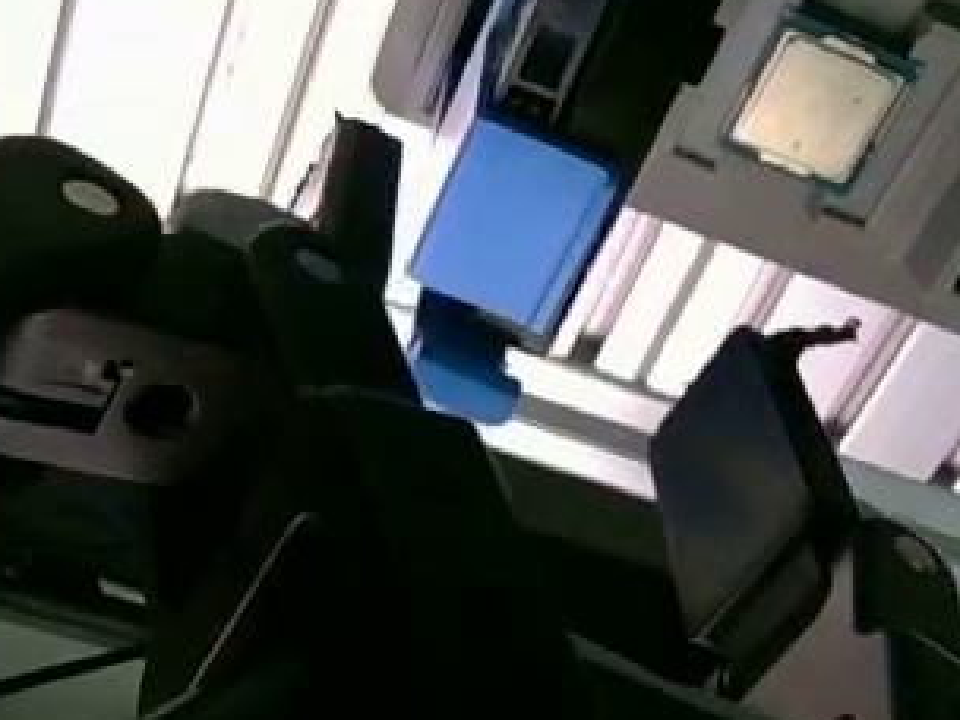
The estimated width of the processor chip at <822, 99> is 3.2 centimetres.
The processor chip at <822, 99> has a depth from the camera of 30.0 centimetres.
